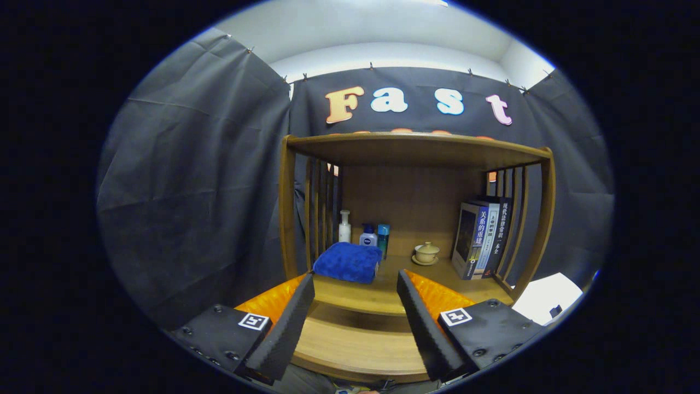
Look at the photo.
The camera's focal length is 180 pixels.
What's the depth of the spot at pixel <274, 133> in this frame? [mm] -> About 1046 millimeters
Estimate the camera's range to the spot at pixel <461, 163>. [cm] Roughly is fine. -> About 48 centimeters
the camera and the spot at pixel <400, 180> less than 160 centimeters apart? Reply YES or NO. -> YES
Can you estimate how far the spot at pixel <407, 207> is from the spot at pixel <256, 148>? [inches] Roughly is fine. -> About 37 inches
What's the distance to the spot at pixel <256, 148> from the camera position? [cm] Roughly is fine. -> About 94 centimeters
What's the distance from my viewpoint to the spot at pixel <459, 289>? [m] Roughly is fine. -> About 0.39 meters
